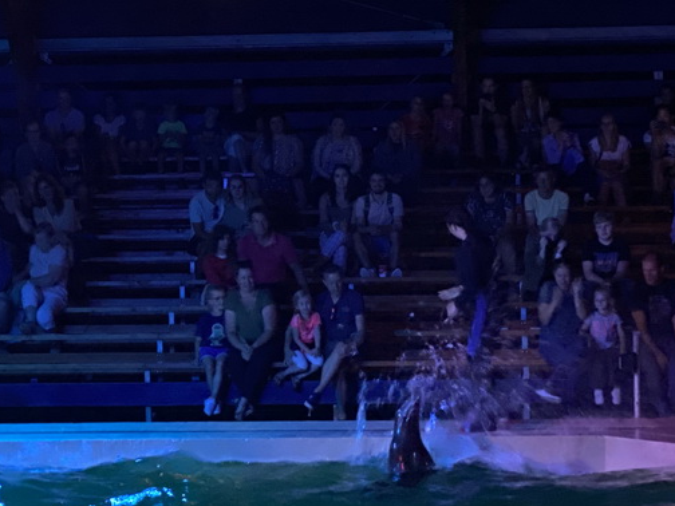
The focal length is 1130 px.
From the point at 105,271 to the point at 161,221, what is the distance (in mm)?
875

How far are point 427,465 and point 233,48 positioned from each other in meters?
7.58

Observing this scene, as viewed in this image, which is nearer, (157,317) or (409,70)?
(157,317)

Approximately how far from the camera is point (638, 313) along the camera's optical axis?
8.44 m

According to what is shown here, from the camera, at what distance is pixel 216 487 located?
656 centimetres

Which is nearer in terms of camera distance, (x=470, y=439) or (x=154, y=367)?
(x=470, y=439)

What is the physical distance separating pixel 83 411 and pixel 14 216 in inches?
81.7

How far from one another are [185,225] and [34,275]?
2087 millimetres

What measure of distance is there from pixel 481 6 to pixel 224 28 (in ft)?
9.67

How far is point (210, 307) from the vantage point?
8989 millimetres

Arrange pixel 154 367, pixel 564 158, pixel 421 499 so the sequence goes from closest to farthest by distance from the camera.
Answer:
pixel 421 499 → pixel 154 367 → pixel 564 158

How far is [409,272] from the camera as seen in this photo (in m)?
10.3

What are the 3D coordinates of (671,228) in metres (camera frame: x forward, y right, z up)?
(10.30, 3.04, 0.22)

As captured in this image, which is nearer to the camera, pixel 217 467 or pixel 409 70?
pixel 217 467

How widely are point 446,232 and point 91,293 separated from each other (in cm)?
343

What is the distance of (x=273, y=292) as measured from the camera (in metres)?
9.54

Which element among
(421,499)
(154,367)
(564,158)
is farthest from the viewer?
(564,158)

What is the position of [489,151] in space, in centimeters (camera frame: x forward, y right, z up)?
(1194, 160, 106)

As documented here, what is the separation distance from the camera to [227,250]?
9.73 meters

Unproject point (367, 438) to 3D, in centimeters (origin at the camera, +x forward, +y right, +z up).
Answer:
(710, 19, -118)

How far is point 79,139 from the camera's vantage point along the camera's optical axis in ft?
40.0

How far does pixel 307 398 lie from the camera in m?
8.79

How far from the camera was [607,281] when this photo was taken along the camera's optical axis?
877 cm
